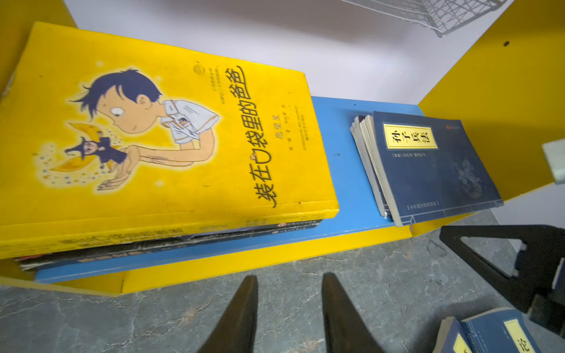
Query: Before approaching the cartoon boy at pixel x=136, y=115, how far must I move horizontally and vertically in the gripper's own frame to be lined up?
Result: The gripper should go 0.105m left and 0.059m up.
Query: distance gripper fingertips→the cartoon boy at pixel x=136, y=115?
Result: Close to 0.147m.
